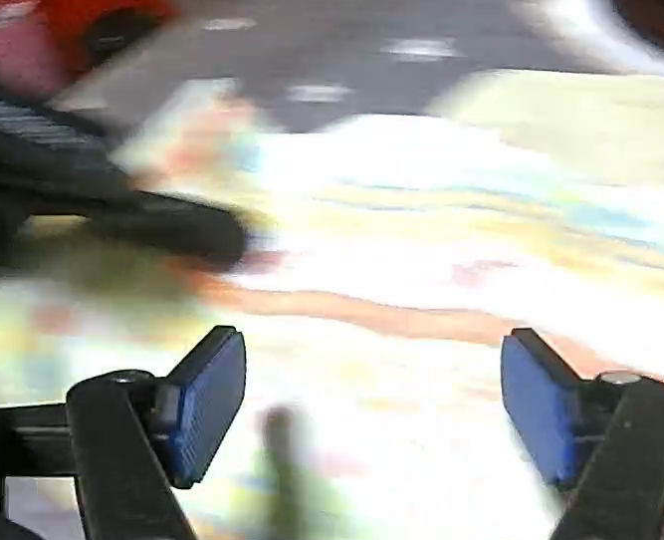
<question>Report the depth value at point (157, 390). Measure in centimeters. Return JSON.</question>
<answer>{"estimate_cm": 10.5}</answer>
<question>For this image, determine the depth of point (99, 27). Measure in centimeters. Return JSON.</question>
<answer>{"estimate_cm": 182.3}</answer>
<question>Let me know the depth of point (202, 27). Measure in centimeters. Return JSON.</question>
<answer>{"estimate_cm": 45.1}</answer>
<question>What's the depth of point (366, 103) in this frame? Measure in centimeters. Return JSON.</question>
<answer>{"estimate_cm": 33.6}</answer>
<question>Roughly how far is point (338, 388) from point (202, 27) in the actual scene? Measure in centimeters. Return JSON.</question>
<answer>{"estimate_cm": 32.5}</answer>
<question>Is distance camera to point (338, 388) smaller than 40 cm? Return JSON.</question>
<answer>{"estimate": true}</answer>
